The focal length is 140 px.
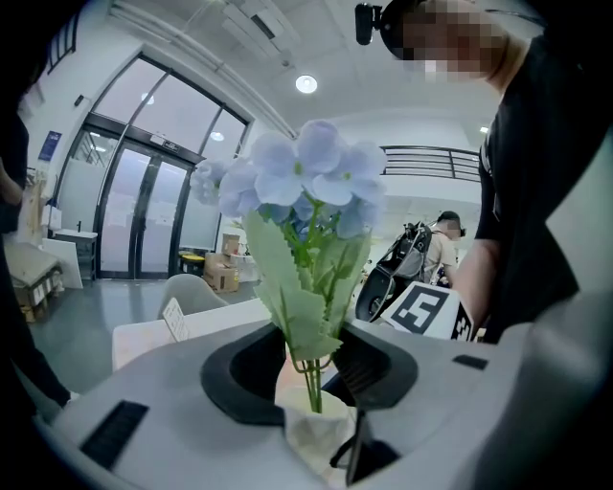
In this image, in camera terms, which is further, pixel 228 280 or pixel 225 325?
pixel 228 280

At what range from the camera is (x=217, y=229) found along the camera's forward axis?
3240 mm

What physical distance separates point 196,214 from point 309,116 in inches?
169.11

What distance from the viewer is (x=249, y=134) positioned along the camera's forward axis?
3.248 m

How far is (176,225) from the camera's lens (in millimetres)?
2365

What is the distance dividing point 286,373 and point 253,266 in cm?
374.5

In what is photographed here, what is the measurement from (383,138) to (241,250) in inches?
173.73

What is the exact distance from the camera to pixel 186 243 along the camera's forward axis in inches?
103.08

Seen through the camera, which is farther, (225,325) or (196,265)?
(196,265)

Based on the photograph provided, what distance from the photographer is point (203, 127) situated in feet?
7.855

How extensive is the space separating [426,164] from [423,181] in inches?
22.82

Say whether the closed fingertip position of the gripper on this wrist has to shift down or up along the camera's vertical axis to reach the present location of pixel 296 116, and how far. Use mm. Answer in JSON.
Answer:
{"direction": "up", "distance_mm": 4224}

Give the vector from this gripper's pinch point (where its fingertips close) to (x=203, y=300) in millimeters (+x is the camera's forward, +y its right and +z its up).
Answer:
(634, -656, -280)

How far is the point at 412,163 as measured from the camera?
252.0 cm

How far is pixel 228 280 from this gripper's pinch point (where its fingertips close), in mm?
2998

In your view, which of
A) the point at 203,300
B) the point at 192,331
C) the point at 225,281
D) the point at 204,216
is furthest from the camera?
the point at 204,216

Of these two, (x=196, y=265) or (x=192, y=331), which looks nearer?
(x=192, y=331)

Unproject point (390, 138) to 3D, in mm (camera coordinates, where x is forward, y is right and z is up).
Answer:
(2800, 2018, 2681)

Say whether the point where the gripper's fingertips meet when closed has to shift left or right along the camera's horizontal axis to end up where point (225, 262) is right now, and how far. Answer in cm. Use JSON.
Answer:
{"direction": "left", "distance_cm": 183.1}

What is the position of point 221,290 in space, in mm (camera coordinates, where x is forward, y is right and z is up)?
(2457, -1665, -851)

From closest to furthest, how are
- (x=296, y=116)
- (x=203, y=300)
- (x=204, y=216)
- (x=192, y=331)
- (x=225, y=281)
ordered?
(x=192, y=331) < (x=203, y=300) < (x=225, y=281) < (x=204, y=216) < (x=296, y=116)

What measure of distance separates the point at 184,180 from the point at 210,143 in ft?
3.886

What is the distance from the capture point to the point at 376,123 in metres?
2.977

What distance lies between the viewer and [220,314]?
46.8 cm

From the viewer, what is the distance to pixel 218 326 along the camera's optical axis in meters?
0.392

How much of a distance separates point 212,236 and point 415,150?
17.068 ft

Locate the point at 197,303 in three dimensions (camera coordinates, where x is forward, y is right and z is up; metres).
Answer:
(0.709, -0.668, -0.349)
